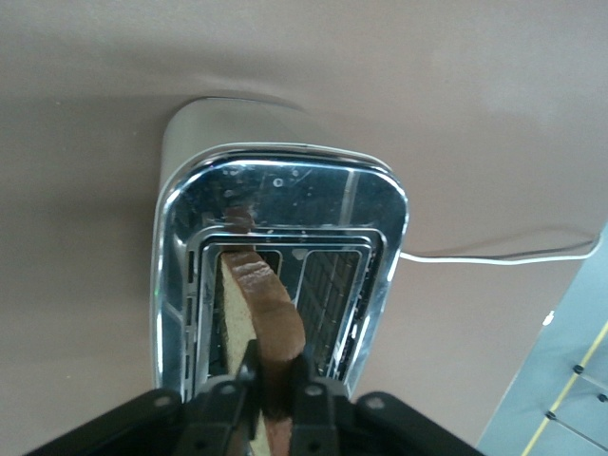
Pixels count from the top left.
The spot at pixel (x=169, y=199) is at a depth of 18 cm.
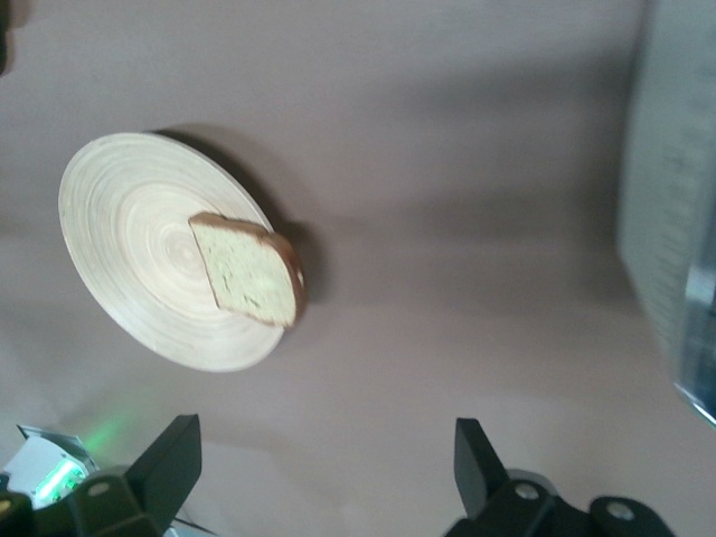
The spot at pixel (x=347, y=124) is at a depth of 39 cm.
